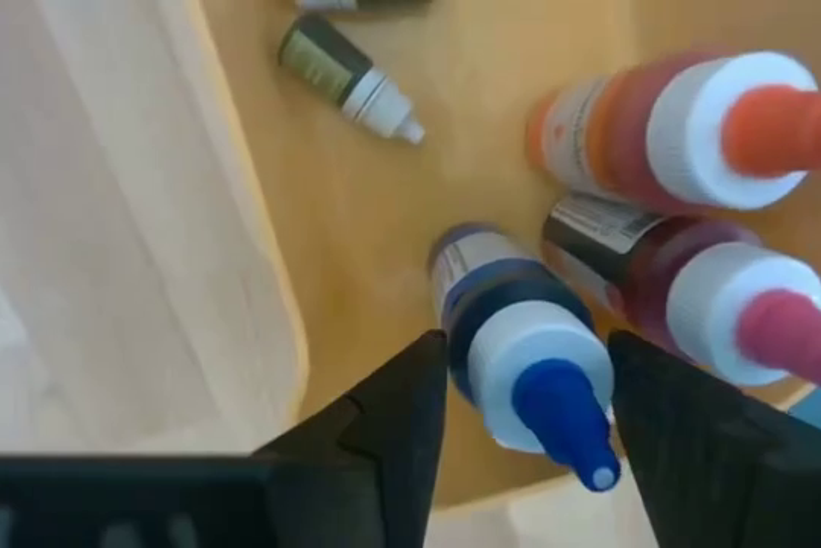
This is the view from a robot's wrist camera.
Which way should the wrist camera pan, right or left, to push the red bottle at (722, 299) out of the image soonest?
left

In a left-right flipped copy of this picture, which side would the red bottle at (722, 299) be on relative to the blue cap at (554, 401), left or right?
left

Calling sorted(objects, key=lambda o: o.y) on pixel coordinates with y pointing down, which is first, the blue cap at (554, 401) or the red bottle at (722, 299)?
the red bottle

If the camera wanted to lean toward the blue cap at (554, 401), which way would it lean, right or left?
right

